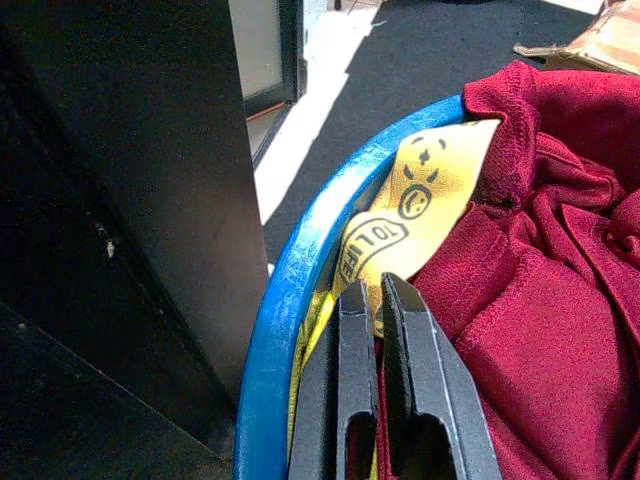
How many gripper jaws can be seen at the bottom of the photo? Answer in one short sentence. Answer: There are two gripper jaws.
What distance separates the spot at column 487, row 279 from the camera? Answer: 0.144 metres
is the yellow cloth at column 410, row 214 behind the spot at column 302, row 316 depth-wise
Answer yes or no. Answer: Yes
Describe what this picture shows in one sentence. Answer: A dark gripper reaches into a blue-rimmed container holding dark red fabric and a yellow printed piece of material.
The spot at column 457, row 135 is less than 0.074 metres from camera, true? Answer yes or no. Answer: No
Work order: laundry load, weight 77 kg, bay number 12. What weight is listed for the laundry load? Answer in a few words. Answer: 77 kg
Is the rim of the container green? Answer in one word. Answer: No
